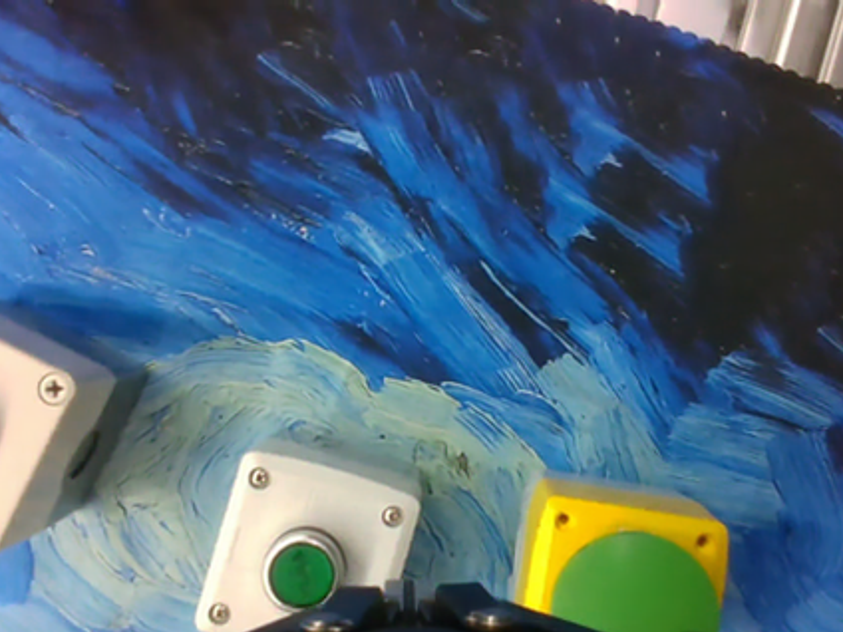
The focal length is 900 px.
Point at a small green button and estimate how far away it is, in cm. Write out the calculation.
Location: (305, 551)
Opposite edges: (278, 601), (322, 549)
Size in pixels = sqrt((322 - 278)^2 + (601 - 549)^2) = 68 px
Actual size ≈ 2.4 cm
Depth = focal length * actual size / size in pixels = 900 * 2.4 / 68 = 31.8 cm
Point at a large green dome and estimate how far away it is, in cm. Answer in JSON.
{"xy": [629, 583], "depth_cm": 32.1}
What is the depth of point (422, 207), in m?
0.402
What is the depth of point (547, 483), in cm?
36.7
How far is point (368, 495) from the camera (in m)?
0.333
